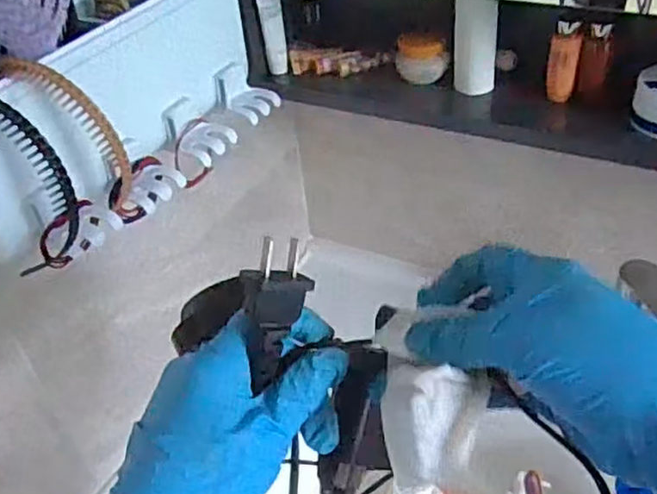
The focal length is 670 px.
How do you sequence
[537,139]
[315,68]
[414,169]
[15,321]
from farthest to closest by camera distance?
1. [414,169]
2. [315,68]
3. [537,139]
4. [15,321]

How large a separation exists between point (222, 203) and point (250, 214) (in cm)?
6.5

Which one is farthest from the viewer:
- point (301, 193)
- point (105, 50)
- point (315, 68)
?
point (301, 193)

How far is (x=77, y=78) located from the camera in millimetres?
484

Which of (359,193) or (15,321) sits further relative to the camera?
(359,193)

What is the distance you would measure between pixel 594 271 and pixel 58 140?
1.915 feet

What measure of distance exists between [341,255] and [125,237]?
382mm

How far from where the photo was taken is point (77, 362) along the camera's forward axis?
26.26 inches

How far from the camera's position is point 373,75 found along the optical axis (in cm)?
73.6

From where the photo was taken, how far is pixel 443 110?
0.713 m

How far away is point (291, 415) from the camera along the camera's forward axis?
286 mm

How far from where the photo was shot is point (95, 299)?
2.223 feet

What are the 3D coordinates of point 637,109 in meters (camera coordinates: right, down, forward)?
(0.270, -0.119, 0.590)

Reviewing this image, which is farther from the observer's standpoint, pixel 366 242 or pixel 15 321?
pixel 366 242

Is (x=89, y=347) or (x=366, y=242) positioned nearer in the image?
(x=89, y=347)

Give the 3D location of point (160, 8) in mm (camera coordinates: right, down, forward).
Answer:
(-137, -194, 558)

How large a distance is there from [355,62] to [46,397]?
462 millimetres

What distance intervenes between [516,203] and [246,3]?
0.391 m

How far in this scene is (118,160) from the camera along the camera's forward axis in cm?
46.1

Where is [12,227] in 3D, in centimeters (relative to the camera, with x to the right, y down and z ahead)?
(-22.4, -1.4, 47.8)

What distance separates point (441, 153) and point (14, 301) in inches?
20.83

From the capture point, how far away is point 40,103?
0.473 m

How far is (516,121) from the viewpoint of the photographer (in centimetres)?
68.0
